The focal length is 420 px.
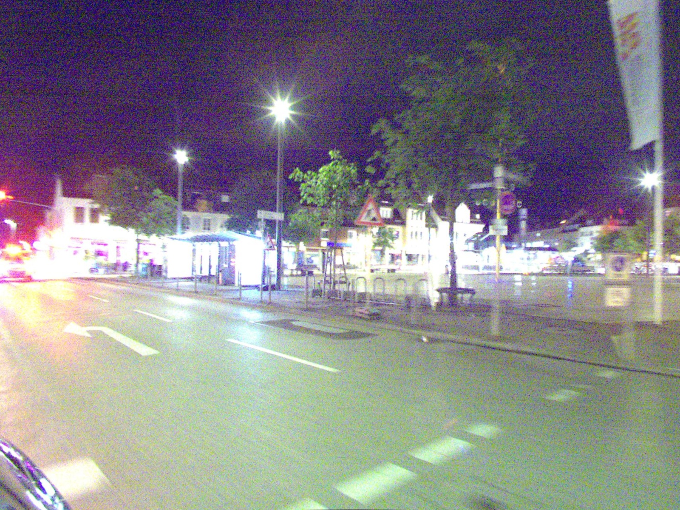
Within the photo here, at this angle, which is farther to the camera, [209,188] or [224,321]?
[209,188]

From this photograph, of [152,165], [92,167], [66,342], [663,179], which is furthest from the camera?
[152,165]

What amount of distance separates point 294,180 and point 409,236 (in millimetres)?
45677

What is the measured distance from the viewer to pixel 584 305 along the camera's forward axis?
12514 mm

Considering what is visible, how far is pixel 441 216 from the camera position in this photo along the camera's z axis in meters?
63.8

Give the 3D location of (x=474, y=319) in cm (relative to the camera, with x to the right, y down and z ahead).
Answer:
(314, 146, 974)

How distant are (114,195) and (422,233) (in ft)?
136

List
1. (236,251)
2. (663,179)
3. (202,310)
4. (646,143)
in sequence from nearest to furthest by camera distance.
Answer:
(663,179)
(646,143)
(202,310)
(236,251)

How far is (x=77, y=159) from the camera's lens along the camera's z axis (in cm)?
4376

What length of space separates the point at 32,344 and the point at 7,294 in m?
13.0

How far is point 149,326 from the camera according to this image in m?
9.35

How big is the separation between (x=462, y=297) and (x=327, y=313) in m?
4.11

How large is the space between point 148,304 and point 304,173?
6841 millimetres

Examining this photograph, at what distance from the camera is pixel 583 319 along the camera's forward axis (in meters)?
9.78

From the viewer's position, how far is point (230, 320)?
34.1 ft

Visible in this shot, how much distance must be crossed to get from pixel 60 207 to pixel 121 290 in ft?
100

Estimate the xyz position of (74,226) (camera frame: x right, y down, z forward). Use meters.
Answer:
(-24.62, -2.58, 40.54)

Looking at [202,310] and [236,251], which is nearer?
[202,310]

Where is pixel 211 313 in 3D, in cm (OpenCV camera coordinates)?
(-344, 153, 1153)

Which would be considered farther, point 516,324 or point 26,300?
point 26,300

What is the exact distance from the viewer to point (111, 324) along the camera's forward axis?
9.63 meters

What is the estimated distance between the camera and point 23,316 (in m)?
11.1

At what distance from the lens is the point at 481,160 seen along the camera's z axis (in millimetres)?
10057
